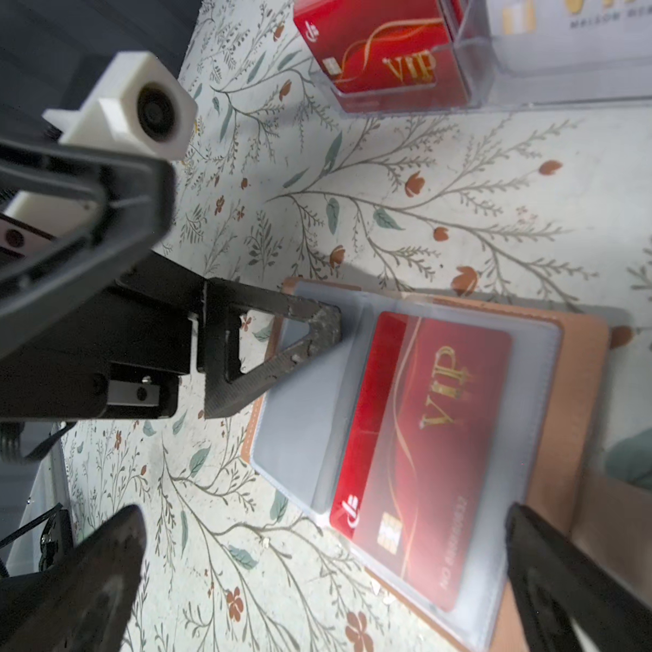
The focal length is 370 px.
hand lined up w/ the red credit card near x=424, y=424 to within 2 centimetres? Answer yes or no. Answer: no
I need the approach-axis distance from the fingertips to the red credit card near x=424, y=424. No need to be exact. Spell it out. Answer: four centimetres
